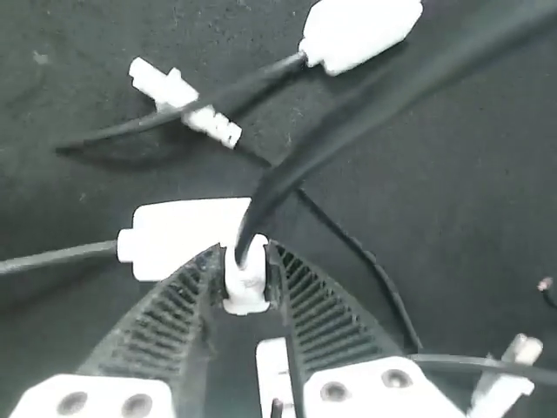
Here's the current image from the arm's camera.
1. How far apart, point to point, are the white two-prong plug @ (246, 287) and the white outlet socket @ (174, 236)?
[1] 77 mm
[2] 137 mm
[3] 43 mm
[3]
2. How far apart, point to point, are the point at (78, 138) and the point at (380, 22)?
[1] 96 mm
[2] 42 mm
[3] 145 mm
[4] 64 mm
[3]
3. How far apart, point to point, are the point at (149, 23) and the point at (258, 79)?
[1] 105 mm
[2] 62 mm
[2]
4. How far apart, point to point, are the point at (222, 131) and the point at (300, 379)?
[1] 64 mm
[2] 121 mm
[2]
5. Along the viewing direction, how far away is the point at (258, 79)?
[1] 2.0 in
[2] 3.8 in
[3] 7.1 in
[3]
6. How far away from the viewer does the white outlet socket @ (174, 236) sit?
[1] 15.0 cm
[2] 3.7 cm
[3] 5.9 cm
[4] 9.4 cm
[1]
